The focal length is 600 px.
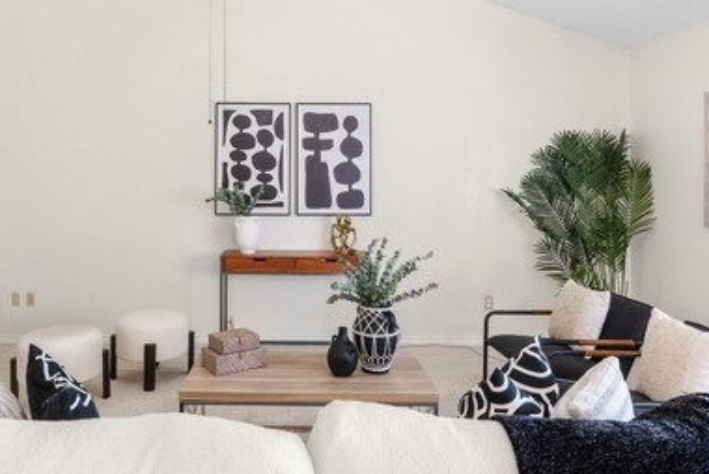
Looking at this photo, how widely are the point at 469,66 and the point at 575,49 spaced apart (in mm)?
840

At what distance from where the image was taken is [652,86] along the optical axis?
456cm

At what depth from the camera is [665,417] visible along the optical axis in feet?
4.43

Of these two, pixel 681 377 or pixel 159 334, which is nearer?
pixel 681 377

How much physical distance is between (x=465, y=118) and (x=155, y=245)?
2.66 m

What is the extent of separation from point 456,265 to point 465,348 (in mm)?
646

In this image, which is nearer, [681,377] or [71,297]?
[681,377]

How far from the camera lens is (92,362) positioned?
3.56m

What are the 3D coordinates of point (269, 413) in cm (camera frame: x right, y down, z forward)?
(-48, 98, 340)

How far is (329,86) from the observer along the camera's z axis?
184 inches

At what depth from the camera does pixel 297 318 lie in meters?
4.84

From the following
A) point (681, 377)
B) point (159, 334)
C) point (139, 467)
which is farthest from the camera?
point (159, 334)

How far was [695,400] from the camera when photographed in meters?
1.40

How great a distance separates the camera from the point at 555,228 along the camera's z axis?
465 cm

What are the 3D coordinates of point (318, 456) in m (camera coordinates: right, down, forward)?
(-0.08, 0.42, 1.20)

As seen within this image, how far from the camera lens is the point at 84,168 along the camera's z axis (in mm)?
4541

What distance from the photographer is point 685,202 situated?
4238mm

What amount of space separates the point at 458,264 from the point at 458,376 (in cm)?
101

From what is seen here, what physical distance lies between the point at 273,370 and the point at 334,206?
2.10 meters

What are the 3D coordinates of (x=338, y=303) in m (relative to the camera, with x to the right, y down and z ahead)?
(-0.14, 0.51, 4.79)

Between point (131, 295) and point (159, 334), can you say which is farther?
point (131, 295)

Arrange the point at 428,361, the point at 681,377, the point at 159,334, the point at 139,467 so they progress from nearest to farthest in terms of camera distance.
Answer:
1. the point at 139,467
2. the point at 681,377
3. the point at 159,334
4. the point at 428,361

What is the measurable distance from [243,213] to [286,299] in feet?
2.69
